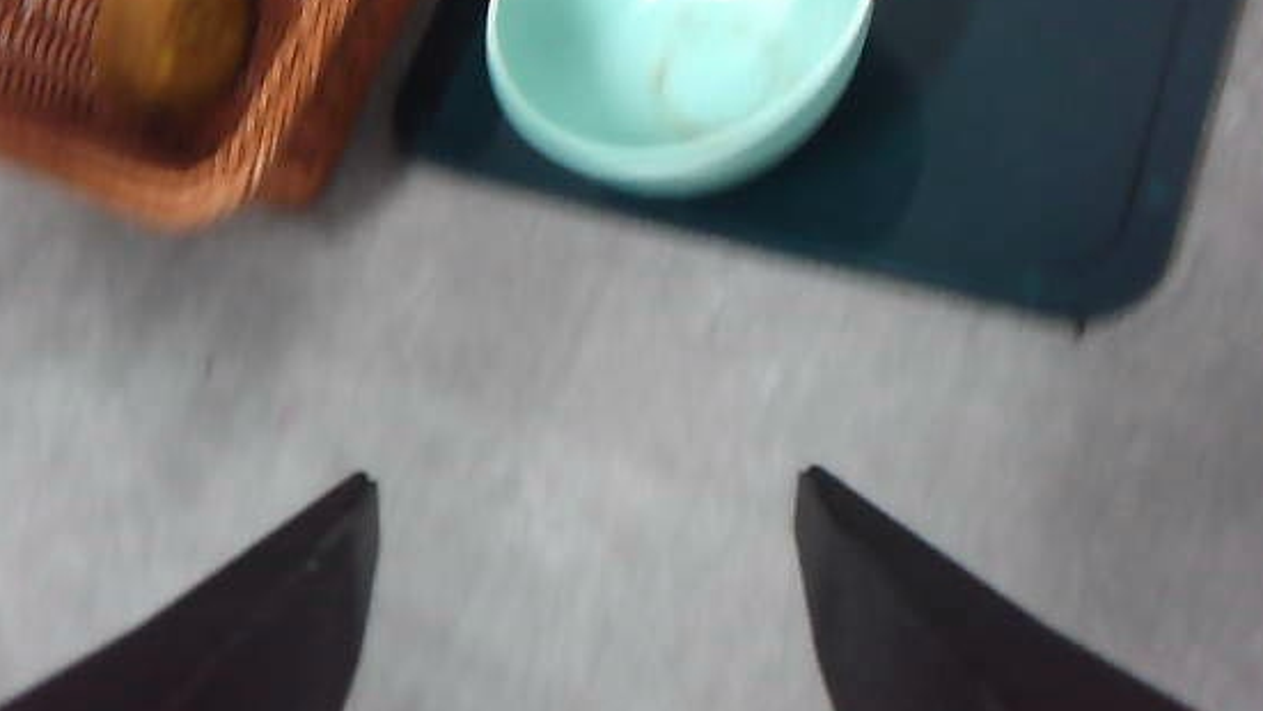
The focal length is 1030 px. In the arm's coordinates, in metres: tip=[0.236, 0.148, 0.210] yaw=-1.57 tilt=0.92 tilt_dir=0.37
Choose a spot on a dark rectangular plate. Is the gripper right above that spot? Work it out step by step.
Dark rectangular plate: at (1005, 157)
Spot straight below the gripper: (877, 659)
Gap right in the image ≈ 0.055 m
Gap up in the image ≈ 0.137 m
Image right, in the arm's axes = (cos(yaw), sin(yaw)) = (cos(-1.57), sin(-1.57)) = (0.001, -1.000)
Image up, in the arm's axes = (-sin(yaw), cos(yaw)) = (1.000, 0.001)
Move = gap right * image right + gap up * image up = 0.055 * (0.001, -1.000) + 0.137 * (1.000, 0.001) = (0.137, -0.055) m
New position = tip + move = (0.236, 0.148) + (0.137, -0.055) = (0.373, 0.093) m
Distance to move = sqrt(0.137^2 + (-0.055)^2) = 0.148 m
Lined up (within 0.02 m)? 0.148 >= 0.02, so no
